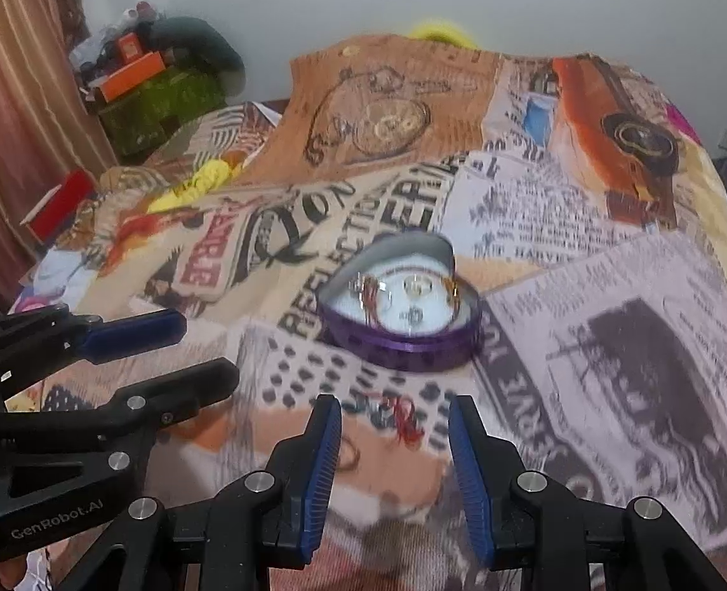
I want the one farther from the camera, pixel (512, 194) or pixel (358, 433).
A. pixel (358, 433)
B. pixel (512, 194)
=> B
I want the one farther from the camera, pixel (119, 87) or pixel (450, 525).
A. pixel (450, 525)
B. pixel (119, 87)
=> B
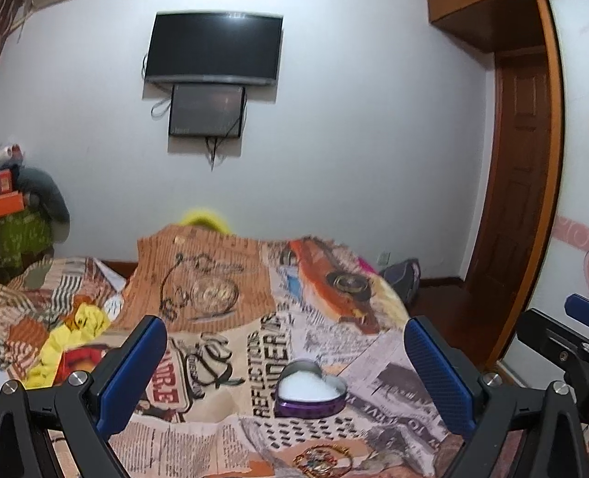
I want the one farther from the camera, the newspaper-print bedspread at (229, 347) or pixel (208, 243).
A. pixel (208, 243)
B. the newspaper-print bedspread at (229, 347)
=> A
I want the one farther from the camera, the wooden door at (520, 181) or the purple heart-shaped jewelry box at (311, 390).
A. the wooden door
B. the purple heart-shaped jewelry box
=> A
